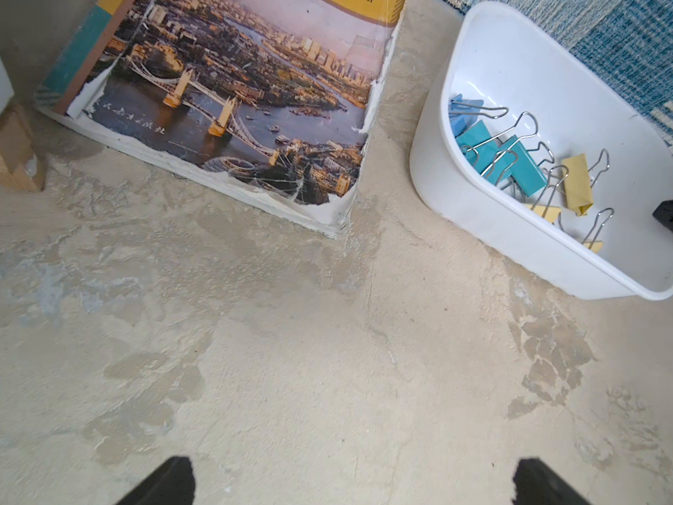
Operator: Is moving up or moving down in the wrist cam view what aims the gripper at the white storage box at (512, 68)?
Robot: up
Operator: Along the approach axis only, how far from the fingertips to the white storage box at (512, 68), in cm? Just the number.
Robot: 26.6
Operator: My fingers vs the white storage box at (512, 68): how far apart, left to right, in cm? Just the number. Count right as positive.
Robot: +13.0
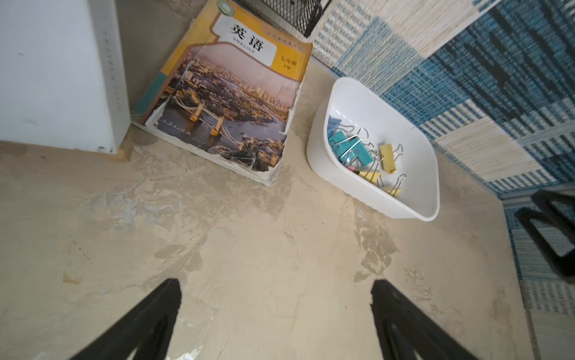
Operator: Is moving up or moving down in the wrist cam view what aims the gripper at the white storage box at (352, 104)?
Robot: up
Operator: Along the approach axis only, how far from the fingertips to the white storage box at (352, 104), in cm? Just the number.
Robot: 29.6
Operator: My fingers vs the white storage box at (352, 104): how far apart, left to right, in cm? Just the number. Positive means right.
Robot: +12.7
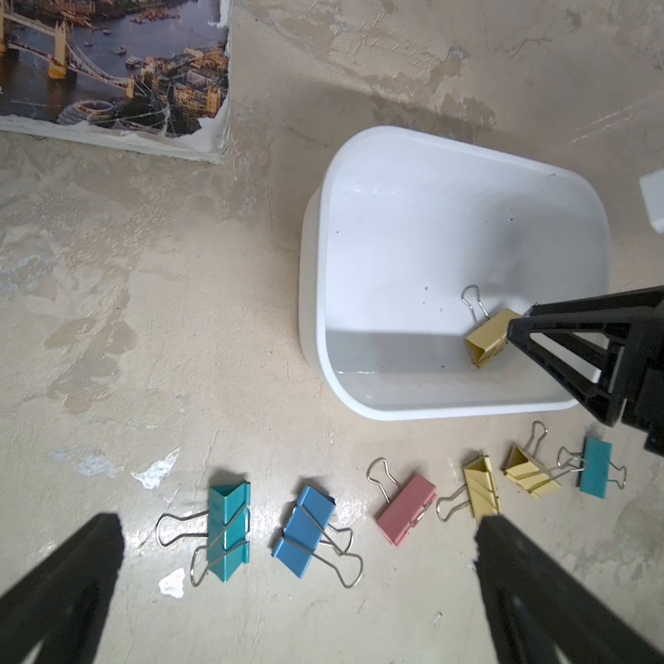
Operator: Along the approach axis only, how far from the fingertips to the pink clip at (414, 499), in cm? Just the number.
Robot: 13.6
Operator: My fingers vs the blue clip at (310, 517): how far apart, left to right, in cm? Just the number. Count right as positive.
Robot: +0.6
